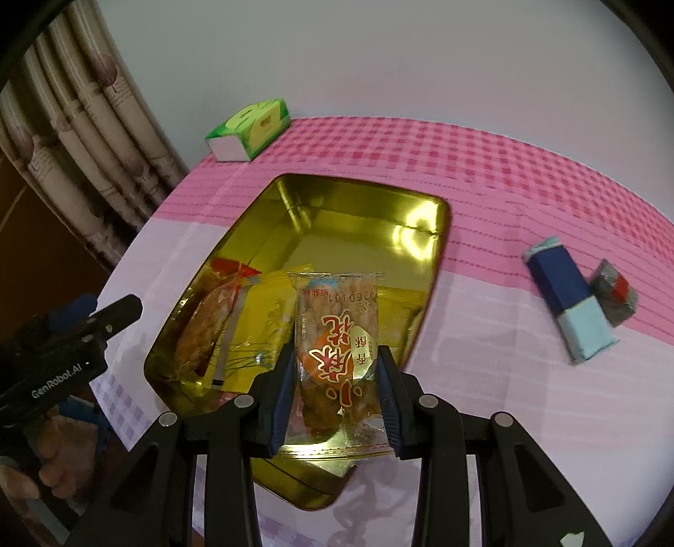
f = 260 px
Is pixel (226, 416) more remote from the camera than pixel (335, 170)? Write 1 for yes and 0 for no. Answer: 0
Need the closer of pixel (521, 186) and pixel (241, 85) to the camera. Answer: Pixel (521, 186)
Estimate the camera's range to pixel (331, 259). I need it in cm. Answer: ~23.7 cm
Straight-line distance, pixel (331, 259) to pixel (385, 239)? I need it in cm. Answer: ~5.4 cm
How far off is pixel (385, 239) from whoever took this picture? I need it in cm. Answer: ~23.6 cm
